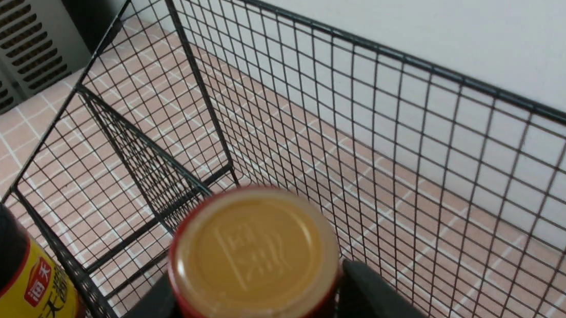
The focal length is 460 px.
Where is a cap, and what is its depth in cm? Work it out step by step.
Pixel: (254, 259)
Endpoints: (171, 269), (338, 248)
Apparent span = sqrt((338 - 171)**2 + (269 - 248)**2) = 168 px
Actual span ~ 3.2 cm
Distance from the camera = focal length * actual span / apparent span = 460 * 3.2 / 168 = 8.8 cm
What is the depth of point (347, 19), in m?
0.414
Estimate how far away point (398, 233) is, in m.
0.417
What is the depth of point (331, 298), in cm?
8.5
